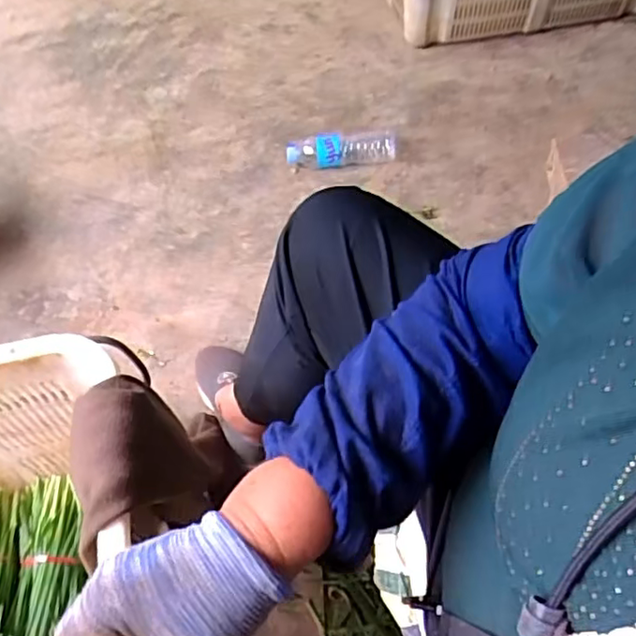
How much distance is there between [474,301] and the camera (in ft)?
1.26

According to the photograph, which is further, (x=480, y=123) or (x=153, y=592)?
(x=480, y=123)

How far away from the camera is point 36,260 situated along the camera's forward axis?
1189 millimetres

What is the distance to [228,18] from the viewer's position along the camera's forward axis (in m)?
1.71

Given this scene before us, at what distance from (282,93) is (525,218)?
655mm

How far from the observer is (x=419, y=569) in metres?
0.62

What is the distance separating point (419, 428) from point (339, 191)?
30.5 centimetres

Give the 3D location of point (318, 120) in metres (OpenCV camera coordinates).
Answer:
(-0.001, -0.448, 1.400)

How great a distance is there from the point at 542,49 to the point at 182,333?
1.16 m

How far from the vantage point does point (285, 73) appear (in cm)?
151.9

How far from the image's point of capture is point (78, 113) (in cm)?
144.4

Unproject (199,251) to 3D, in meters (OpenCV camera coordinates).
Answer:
(-0.230, -0.129, 1.187)

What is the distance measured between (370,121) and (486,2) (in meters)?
0.41

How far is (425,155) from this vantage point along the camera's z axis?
132.7 centimetres

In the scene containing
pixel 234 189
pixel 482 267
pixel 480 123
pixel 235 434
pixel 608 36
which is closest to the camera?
pixel 482 267

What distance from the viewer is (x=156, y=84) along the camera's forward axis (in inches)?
59.52

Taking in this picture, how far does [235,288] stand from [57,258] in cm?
37.1

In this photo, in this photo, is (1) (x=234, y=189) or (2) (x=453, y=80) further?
(2) (x=453, y=80)

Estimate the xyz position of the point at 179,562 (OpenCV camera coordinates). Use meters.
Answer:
(-0.070, 0.124, 0.311)

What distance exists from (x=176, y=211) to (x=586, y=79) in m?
0.99

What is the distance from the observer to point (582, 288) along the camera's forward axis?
284mm

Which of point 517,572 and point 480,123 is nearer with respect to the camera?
point 517,572

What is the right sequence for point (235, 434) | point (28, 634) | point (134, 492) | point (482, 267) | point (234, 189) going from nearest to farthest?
point (482, 267) < point (134, 492) < point (28, 634) < point (235, 434) < point (234, 189)
